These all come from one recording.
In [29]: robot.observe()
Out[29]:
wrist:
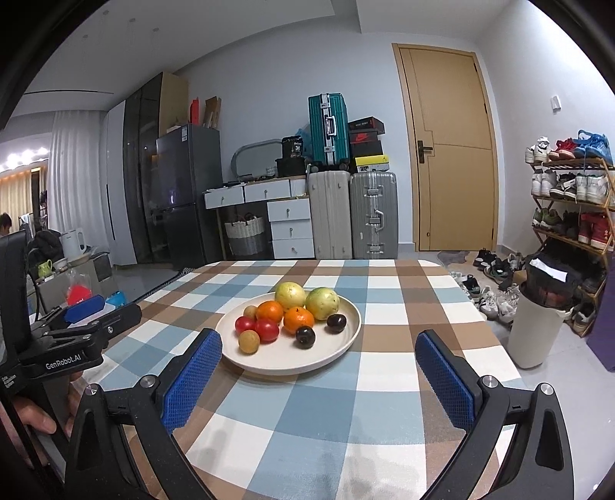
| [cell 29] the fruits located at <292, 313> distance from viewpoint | 1ft |
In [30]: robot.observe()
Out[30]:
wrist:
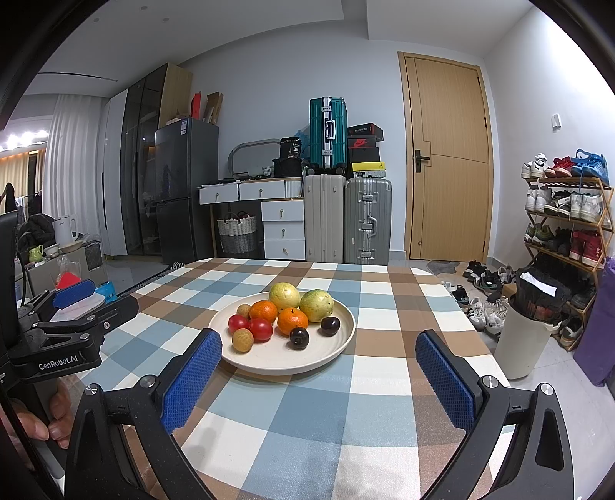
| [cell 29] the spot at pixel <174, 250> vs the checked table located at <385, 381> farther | the spot at pixel <174, 250> |
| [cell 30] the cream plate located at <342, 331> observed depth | 1ft |
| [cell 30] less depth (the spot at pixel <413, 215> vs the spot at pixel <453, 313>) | the spot at pixel <453, 313> |
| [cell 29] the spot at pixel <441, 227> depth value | 7ft |
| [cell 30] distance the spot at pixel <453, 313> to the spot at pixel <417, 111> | 7ft |
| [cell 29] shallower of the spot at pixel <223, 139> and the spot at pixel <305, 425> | the spot at pixel <305, 425> |
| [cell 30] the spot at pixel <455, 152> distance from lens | 6ft |
